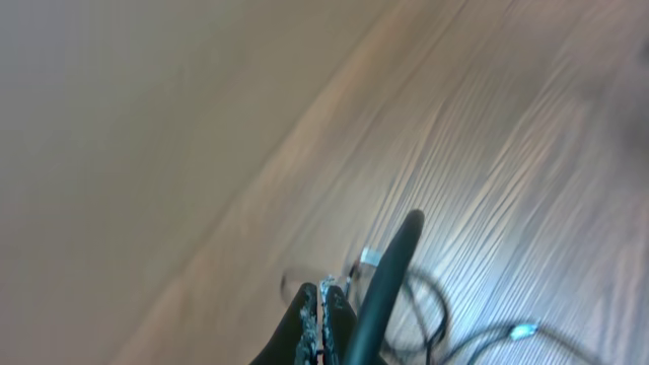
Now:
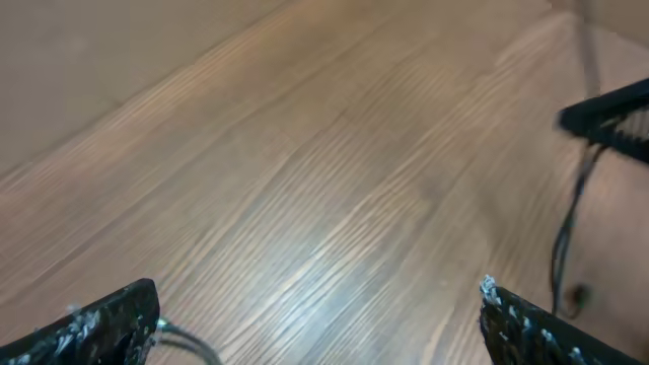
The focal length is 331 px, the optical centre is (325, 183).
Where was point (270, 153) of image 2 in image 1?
[421, 114]
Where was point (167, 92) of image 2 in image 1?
[324, 101]
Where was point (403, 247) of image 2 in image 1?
[576, 147]
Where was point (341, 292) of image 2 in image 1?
[528, 196]
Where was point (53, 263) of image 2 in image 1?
[292, 232]
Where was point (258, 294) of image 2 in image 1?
[453, 215]
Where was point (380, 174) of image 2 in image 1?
[528, 97]
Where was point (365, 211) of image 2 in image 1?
[525, 129]
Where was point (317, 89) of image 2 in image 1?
[442, 55]
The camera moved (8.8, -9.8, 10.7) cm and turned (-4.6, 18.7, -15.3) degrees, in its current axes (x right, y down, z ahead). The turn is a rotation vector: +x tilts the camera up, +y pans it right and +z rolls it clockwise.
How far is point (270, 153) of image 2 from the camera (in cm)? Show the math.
Match in image 1: (421, 114)
Lens distortion: small
With the camera's turn undone = (421, 114) rotated by (4.6, -18.7, 15.3) degrees = (330, 103)
Parallax in x = 330 − 270 = 60 px
Pixels from centre = 330 − 325 = 5 px
Depth = (focal length × move right − pixels from centre × move ahead) / parallax = (331 × 8.8 − 5 × 10.7) / 60 = (2912.8 − 53.5) / 60 = 2859.3 / 60 = 47.7 cm
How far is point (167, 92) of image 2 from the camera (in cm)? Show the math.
Match in image 1: (324, 101)
Lens distortion: small
With the camera's turn undone = (324, 101) rotated by (4.6, -18.7, 15.3) degrees = (240, 56)
Parallax in x = 240 − 167 = 73 px
Pixels from centre = 240 − 325 = -85 px
Depth = (focal length × move right − pixels from centre × move ahead) / parallax = (331 × 8.8 − (-85) × 10.7) / 73 = (2912.8 − (-909.5)) / 73 = 3822.3 / 73 = 52.4 cm
